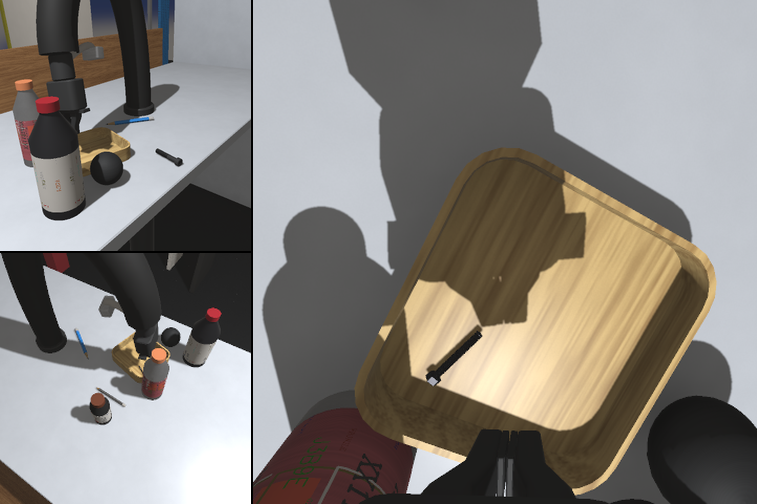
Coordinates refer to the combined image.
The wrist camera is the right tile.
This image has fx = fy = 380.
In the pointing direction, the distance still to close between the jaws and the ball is 0.026 meters.
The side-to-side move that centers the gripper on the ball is 0.084 meters right.
